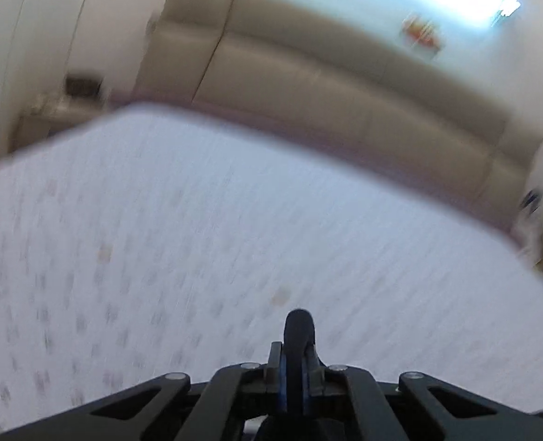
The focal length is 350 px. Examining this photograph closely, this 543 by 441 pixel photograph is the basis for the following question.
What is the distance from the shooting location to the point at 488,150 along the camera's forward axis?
142.1 cm

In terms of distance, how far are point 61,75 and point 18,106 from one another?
0.31m

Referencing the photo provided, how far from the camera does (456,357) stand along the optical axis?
16.70 inches

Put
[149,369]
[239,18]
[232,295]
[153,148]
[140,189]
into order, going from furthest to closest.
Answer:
[239,18] > [153,148] > [140,189] > [232,295] > [149,369]

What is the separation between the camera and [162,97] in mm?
1272

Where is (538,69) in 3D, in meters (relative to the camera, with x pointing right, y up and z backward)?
(1.423, 0.897, -1.352)

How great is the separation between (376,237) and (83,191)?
593 mm

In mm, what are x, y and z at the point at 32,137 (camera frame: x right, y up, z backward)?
(-1004, 383, -1184)

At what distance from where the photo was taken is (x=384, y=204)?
1012 mm

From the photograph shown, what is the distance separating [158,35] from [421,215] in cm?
120.8

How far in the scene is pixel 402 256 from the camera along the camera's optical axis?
691 millimetres

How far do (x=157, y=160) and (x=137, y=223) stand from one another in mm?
295

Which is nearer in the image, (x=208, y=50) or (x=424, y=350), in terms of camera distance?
(x=424, y=350)

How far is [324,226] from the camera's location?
690 mm

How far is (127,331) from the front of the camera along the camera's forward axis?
28.9 centimetres

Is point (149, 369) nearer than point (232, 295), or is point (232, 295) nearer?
point (149, 369)

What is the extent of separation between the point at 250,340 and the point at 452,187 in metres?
1.42

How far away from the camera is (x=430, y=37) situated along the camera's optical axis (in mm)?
1340

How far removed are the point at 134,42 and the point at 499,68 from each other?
179.5 centimetres

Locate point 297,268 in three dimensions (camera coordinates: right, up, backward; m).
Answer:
(0.038, -0.070, -0.501)

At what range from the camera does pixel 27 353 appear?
225 millimetres

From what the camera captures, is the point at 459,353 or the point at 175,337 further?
the point at 459,353

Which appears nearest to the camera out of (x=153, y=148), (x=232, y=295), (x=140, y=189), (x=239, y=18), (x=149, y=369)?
(x=149, y=369)
